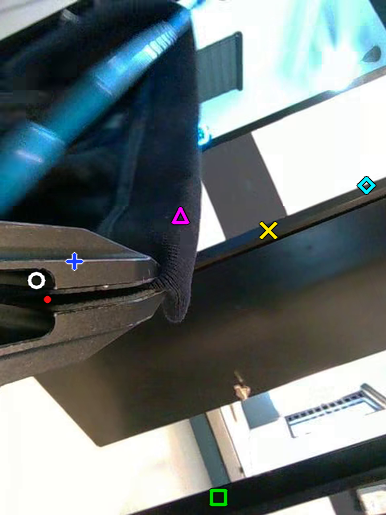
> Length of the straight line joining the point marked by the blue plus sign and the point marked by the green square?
117.2 centimetres
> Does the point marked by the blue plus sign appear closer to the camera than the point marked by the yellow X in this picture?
yes
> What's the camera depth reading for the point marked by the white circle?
6.4 centimetres
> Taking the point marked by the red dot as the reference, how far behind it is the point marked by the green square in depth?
91.5 centimetres
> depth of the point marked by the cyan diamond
97.3 centimetres
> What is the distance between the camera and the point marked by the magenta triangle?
11.8 centimetres
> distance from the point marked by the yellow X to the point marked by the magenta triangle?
90.9 centimetres
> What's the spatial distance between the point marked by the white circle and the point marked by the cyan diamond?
107.8 centimetres
